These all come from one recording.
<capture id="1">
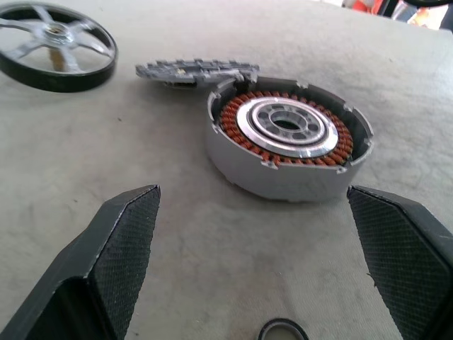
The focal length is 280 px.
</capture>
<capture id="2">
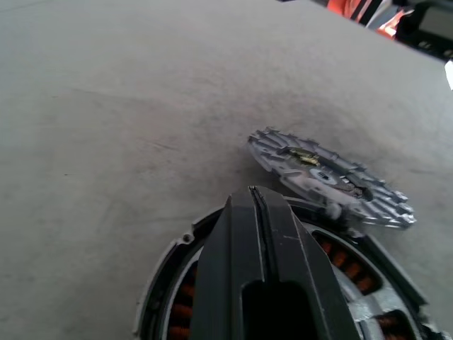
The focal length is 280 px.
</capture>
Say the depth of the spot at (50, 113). 17.0 cm.
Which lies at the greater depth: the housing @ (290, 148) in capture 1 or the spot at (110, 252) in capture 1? The housing @ (290, 148) in capture 1.
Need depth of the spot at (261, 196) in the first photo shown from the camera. 14.8 cm.
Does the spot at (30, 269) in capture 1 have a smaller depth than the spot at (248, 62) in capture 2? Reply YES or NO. YES.
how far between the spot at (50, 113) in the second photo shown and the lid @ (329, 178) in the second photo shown 17.1 cm.
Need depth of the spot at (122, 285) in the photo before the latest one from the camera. 6.8 cm.
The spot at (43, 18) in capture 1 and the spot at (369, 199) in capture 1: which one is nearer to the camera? The spot at (369, 199) in capture 1.
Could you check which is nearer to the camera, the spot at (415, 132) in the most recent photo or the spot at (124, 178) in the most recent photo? The spot at (124, 178) in the most recent photo.
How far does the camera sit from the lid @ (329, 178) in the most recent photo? 15.9 cm.
